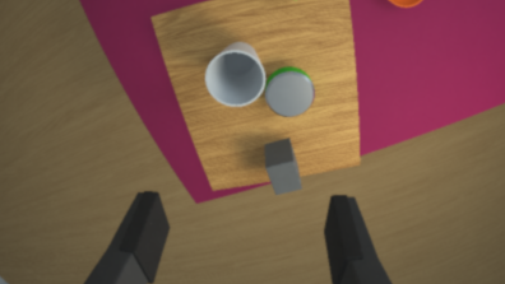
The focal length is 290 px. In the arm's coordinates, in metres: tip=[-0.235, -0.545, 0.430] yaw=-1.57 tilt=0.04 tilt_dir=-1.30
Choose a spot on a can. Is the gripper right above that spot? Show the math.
Can: at (290, 92)
Spot straight below the gripper: (255, 26)
Offset right in the picture ≈ 0.057 m
Offset up in the picture ≈ -0.104 m
Picture right, in the arm's axes = (cos(yaw), sin(yaw)) = (cos(-1.57), sin(-1.57)) = (0.001, -1.000)
Picture up, in the arm's axes = (-sin(yaw), cos(yaw)) = (1.000, 0.001)
Move = offset right × picture right + offset up × picture up = 0.057 × (0.001, -1.000) + (-0.104) × (1.000, 0.001) = (-0.104, -0.057) m
Target = tip + move = (-0.235, -0.545) + (-0.104, -0.057) = (-0.339, -0.602) m
Length of the move = √((-0.104)² + (-0.057)²) = 0.119 m
Lined up (within 0.02 m)? 0.119 ≥ 0.02, so no
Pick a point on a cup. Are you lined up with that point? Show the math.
Cup: at (236, 75)
Spot straight below the gripper: (255, 26)
Offset right in the picture ≈ -0.033 m
Offset up in the picture ≈ -0.083 m
Picture right, in the arm's axes = (cos(yaw), sin(yaw)) = (cos(-1.57), sin(-1.57)) = (0.001, -1.000)
Picture up, in the arm's axes = (-sin(yaw), cos(yaw)) = (1.000, 0.001)
Move = offset right × picture right + offset up × picture up = -0.033 × (0.001, -1.000) + (-0.083) × (1.000, 0.001) = (-0.083, 0.033) m
Target = tip + move = (-0.235, -0.545) + (-0.083, 0.033) = (-0.318, -0.512) m
Length of the move = √((-0.083)² + 0.033²) = 0.089 m
Lined up (within 0.02 m)? 0.089 ≥ 0.02, so no
